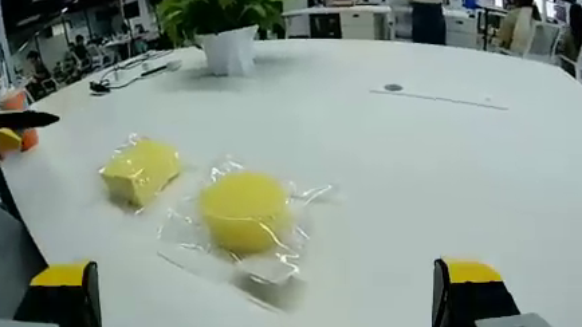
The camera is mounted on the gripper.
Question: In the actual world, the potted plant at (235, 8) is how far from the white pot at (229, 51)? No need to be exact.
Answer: ~5 in

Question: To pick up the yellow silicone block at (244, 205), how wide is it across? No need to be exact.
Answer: ~3 in

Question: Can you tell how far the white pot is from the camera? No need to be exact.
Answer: ~29 in

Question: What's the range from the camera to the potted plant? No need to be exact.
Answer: ~26 in

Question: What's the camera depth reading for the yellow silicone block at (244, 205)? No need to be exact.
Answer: ~9 in

